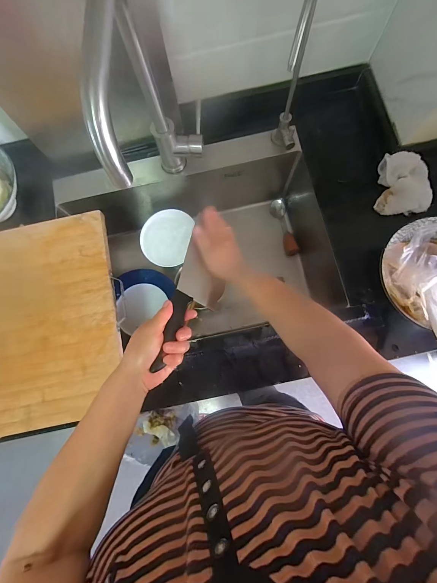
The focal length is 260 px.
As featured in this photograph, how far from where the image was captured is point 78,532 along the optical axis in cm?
26.6

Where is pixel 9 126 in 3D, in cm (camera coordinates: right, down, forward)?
(-39.7, -31.2, 49.8)

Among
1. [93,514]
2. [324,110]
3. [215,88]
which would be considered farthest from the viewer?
[324,110]

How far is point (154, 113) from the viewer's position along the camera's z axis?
0.440 meters

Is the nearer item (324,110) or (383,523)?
(383,523)

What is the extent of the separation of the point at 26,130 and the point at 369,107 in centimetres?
68.3

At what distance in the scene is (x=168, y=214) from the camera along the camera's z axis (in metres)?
0.661

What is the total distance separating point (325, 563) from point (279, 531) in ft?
0.110

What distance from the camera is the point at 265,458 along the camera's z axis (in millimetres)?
236

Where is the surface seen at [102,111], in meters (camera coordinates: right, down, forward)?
(-0.103, -0.160, 0.233)

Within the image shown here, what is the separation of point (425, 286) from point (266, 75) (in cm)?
46.1

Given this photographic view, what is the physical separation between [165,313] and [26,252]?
0.356 m

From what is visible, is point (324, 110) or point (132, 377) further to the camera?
point (324, 110)

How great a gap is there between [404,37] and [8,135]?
0.751m

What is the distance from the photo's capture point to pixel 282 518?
0.183 meters

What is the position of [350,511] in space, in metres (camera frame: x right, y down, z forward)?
(0.085, 0.140, 0.168)

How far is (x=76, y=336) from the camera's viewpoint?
1.619 ft

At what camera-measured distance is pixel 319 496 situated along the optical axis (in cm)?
18.2

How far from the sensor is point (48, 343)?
49.2 cm

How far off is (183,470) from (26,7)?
0.746m

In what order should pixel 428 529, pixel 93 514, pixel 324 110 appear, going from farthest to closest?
pixel 324 110 > pixel 93 514 > pixel 428 529

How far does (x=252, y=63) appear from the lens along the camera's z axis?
483 mm

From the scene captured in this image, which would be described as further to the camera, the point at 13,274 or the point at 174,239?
the point at 174,239
